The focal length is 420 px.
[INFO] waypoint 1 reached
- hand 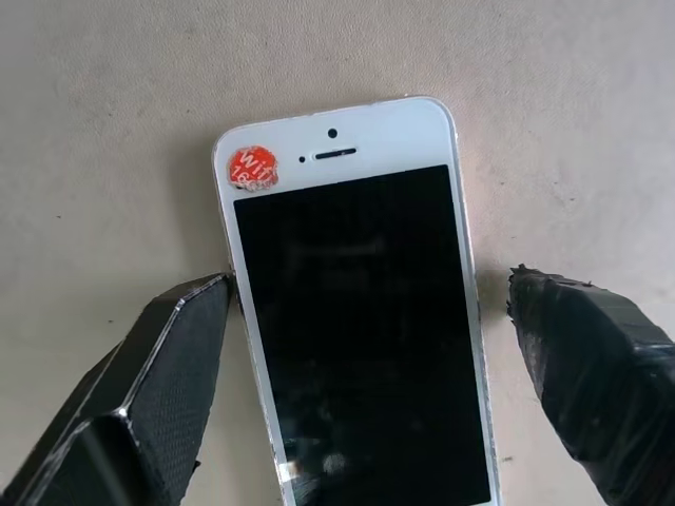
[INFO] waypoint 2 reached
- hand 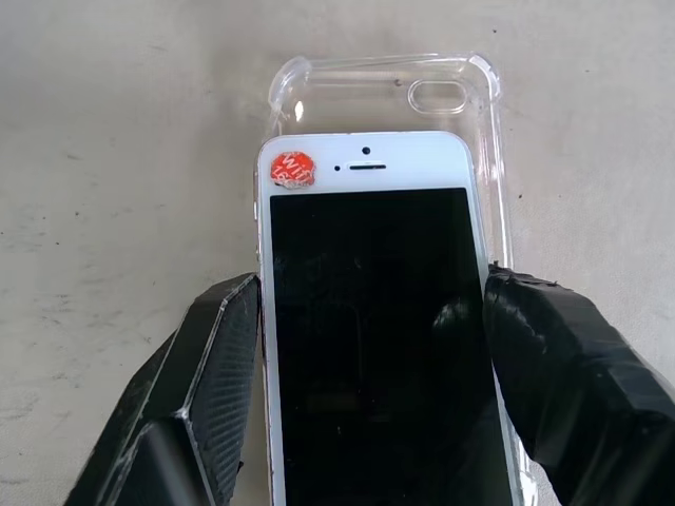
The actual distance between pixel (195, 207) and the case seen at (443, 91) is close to 80mm.
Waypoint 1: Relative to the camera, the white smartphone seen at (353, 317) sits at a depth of 101mm.
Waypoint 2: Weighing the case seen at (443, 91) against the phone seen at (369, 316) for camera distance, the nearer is the phone.
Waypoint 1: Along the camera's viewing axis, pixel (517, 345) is 107mm out.
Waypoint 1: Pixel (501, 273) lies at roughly 104mm from the camera.
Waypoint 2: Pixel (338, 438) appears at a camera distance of 90mm.
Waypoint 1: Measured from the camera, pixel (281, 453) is 98mm away.
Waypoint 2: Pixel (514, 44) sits 129mm from the camera.
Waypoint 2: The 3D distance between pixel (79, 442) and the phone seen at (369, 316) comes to 75mm.
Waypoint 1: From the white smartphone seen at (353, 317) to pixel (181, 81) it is 70mm.
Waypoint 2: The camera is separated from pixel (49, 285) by 105mm.
